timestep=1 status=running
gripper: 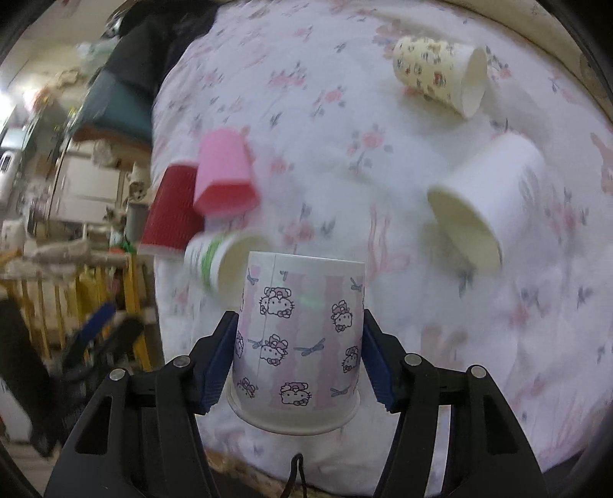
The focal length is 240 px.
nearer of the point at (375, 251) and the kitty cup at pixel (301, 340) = The kitty cup at pixel (301, 340)
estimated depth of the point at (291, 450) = 19.5cm
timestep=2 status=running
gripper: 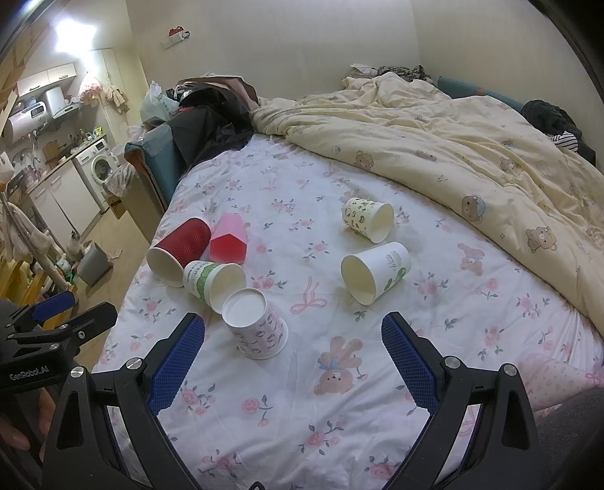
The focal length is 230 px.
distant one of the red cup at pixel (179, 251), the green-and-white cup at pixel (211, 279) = The red cup
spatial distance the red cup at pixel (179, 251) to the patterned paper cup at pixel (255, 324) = 19.9cm
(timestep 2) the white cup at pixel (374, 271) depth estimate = 25.9cm
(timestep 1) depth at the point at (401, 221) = 17.2cm
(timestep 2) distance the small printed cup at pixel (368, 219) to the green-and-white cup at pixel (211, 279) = 24.6cm
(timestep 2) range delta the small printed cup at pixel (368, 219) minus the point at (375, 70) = -81.0cm
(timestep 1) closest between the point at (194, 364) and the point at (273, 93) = The point at (194, 364)
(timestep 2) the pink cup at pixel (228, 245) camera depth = 36.3cm
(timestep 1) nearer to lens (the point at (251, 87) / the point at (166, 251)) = The point at (166, 251)
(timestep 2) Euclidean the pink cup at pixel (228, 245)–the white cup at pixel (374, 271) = 22.5cm
